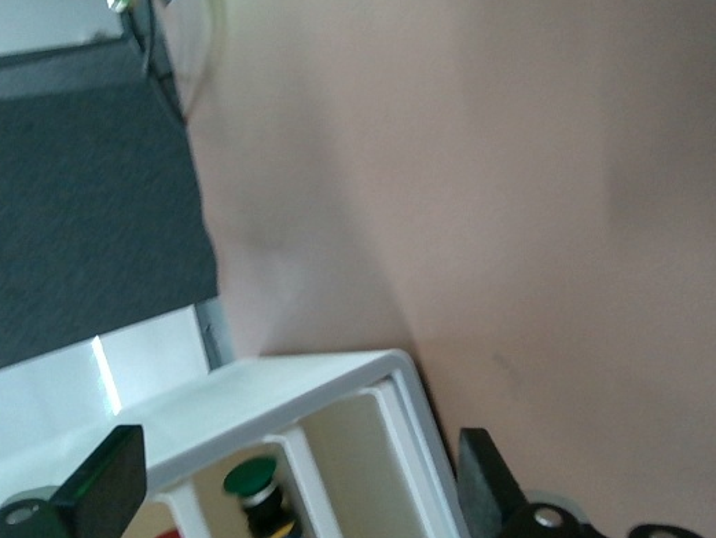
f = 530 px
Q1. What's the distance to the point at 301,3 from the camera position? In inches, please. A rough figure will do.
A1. 13

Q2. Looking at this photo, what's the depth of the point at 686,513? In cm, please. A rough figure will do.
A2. 21

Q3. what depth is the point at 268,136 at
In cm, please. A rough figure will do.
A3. 44

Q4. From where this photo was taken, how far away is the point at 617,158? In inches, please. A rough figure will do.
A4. 7

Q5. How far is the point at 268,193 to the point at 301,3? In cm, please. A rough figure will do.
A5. 18

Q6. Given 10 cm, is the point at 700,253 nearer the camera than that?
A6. no

